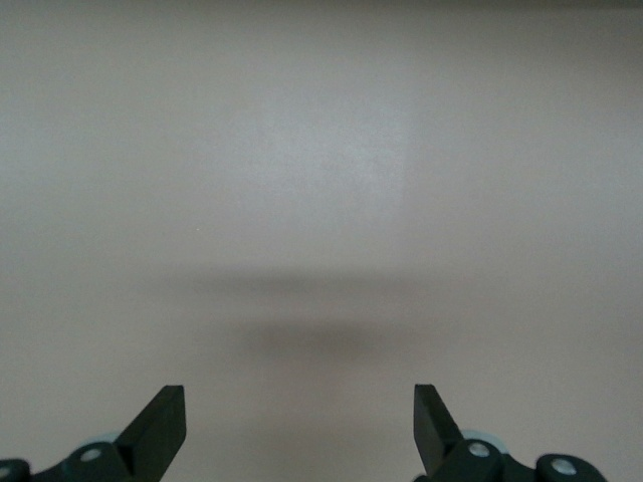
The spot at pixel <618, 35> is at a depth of 50.6cm.
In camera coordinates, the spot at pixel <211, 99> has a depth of 50.4cm.
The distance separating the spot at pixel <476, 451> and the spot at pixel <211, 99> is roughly 50.6cm.
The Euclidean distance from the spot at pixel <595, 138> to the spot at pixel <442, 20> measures 25.7cm.
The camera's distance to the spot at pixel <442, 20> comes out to 50.0cm.
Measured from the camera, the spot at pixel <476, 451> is 10.2cm away.
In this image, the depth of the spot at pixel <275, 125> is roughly 50.8cm.
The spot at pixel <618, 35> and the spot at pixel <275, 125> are 46.2cm apart.
